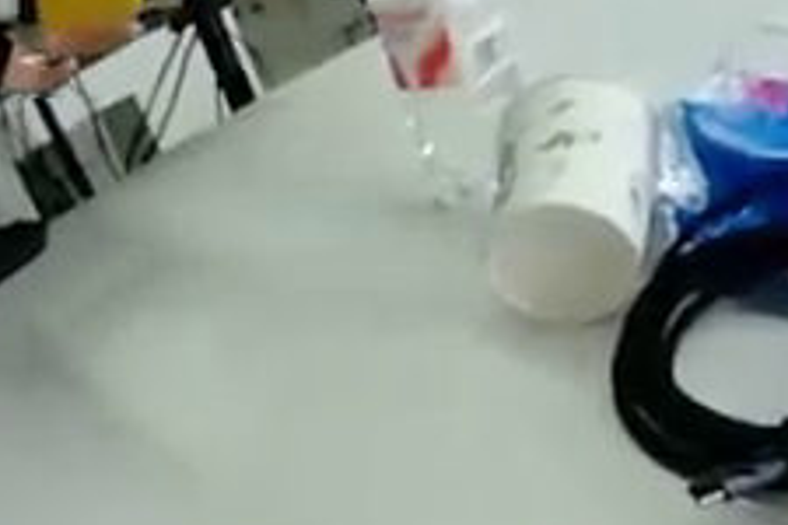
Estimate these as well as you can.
Operator: Compare the depth of the cup and the bottle. Which is farther?
Robot: That would be the bottle.
Operator: the cup how wide
Use centimetres. No need to be exact.
Robot: About 5 centimeters.
Operator: How far are the bottle at pixel column 432, row 29 and the cup at pixel column 572, row 197 from each other (centimetres)? No need to be exact.
Robot: 12 centimeters
